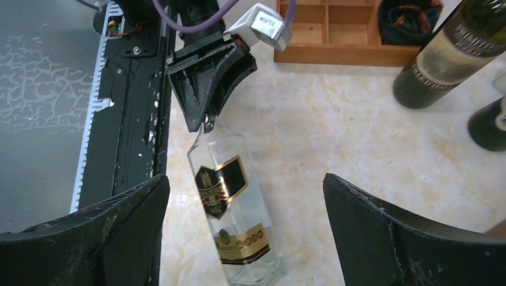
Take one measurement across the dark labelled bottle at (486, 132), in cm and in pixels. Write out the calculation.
Real size ≈ 6.7 cm
Edges: (486, 106), (486, 149)
Size in pixels = 149 − 106 = 43 px
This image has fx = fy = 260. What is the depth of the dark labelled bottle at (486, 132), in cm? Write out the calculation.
Depth = focal length × real size / size in pixels = 260 × 6.7 / 43 = 40.5 cm
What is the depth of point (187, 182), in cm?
41.4
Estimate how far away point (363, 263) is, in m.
0.10
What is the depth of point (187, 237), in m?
0.39
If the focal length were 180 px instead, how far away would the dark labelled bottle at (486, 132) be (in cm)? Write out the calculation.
Depth = focal length × real size / size in pixels = 180 × 6.7 / 43 = 28.0 cm
